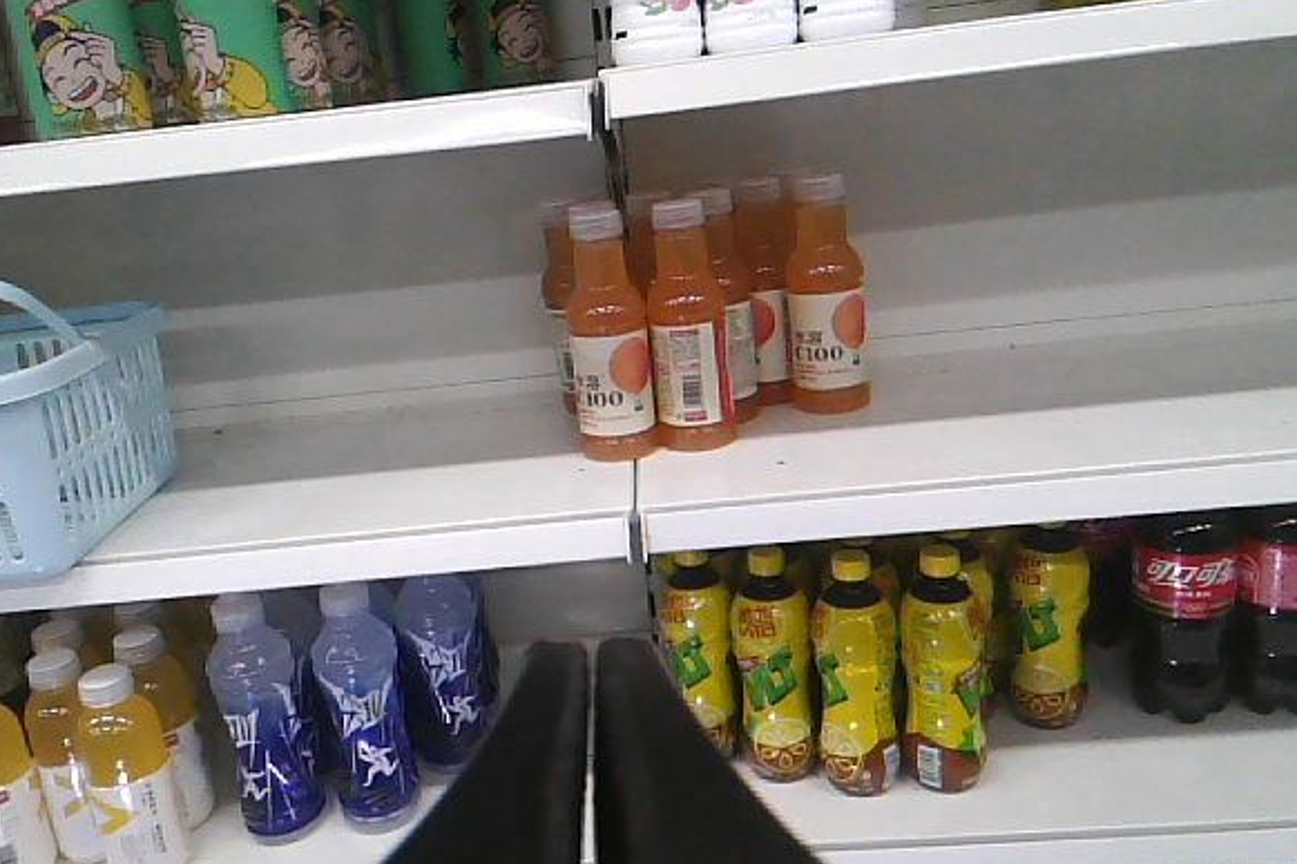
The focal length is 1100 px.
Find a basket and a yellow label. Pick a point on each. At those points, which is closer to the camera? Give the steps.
Basket: pixel (23, 434), depth ≈ 75.3 cm
Yellow label: pixel (769, 626), depth ≈ 90.1 cm
Depths: 75.3 < 90.1
Answer: basket
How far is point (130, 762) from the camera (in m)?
0.89
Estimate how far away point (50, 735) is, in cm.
91.3
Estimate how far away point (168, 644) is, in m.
0.99
